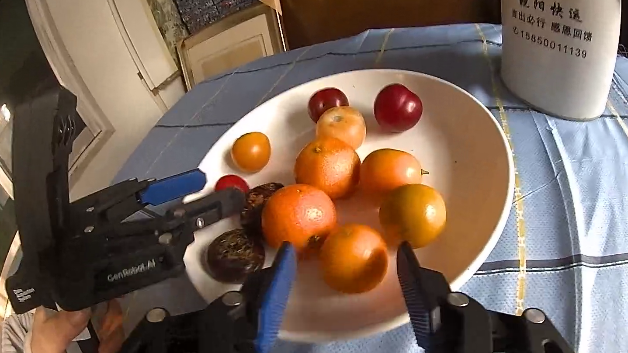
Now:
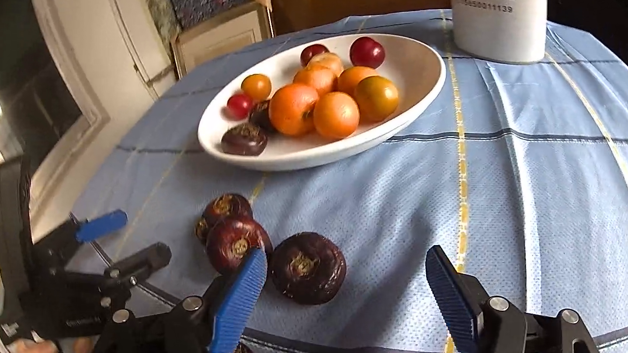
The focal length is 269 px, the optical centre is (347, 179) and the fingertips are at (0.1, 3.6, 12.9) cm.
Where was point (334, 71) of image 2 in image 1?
[354, 143]
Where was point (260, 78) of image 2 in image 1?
[256, 140]
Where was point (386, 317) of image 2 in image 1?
out of view
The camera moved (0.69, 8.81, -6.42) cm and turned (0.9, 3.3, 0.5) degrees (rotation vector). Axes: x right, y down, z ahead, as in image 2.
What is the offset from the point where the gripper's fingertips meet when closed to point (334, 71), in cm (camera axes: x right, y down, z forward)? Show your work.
Same point in image 1: (354, 143)
Lens distortion: too large to triangulate
Depth by eye ≈ 26.6 cm
Right of the camera ≈ -1.3 cm
Down from the camera ≈ -11.4 cm
Offset = (right, down, depth) - fingertips = (-1.3, -11.4, 26.6) - (0.1, 3.6, 12.9) = (-1.4, -15.0, 13.7) cm
Between the fingers? no
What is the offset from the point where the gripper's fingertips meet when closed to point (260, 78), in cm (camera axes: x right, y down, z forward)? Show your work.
Same point in image 1: (256, 140)
Lens distortion: too large to triangulate
Depth by eye ≈ 28.2 cm
Right of the camera ≈ -10.0 cm
Down from the camera ≈ -11.6 cm
Offset = (right, down, depth) - fingertips = (-10.0, -11.6, 28.2) - (0.1, 3.6, 12.9) = (-10.1, -15.2, 15.3) cm
Between the fingers? no
